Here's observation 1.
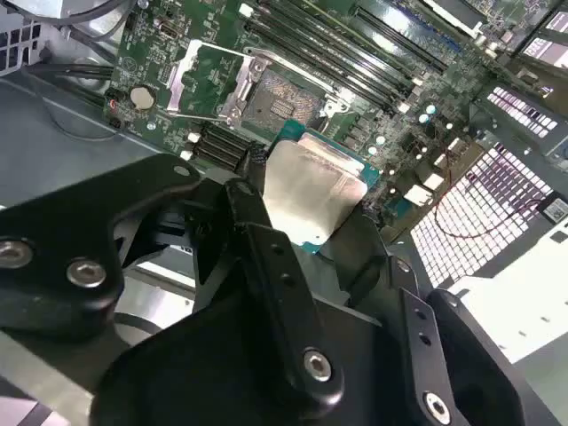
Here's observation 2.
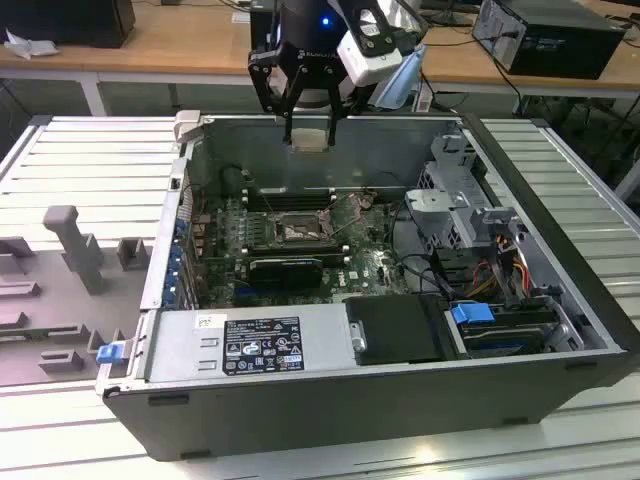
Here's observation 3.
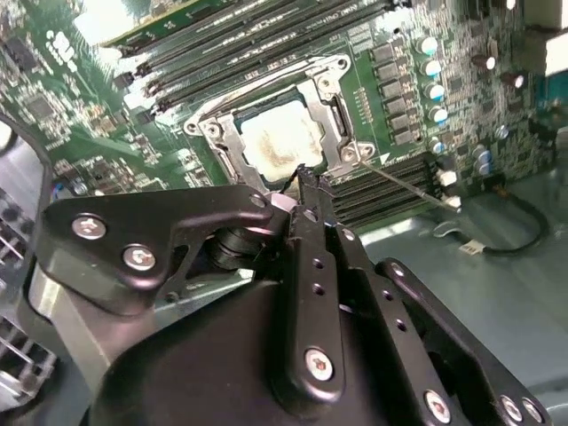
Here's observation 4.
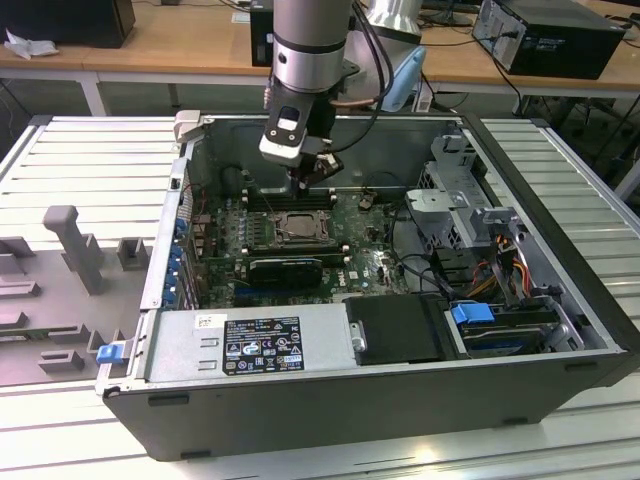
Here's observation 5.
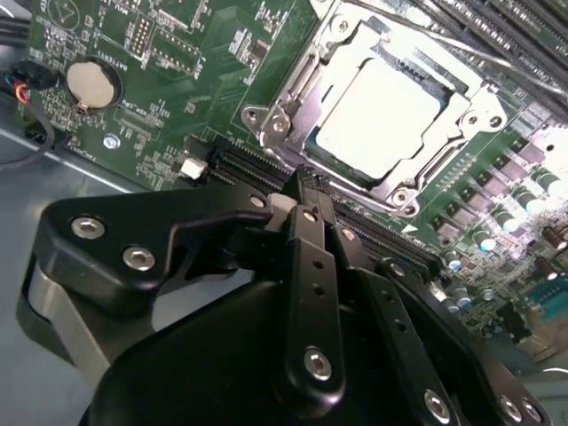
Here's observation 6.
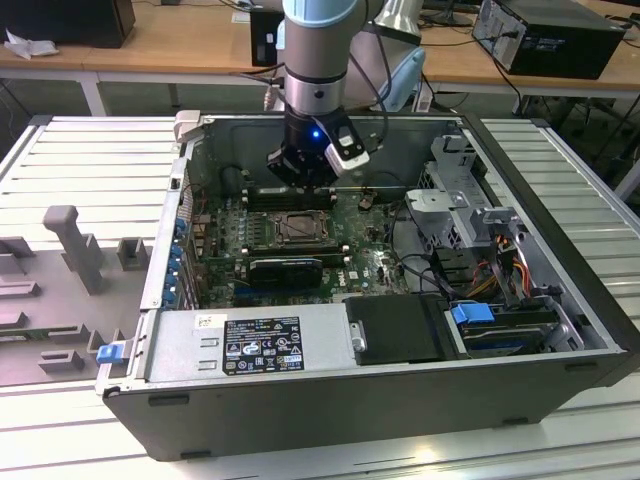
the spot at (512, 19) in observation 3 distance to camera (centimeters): 18
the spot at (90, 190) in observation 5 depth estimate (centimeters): 17
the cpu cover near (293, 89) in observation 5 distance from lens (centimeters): 15
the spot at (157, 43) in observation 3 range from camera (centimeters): 18
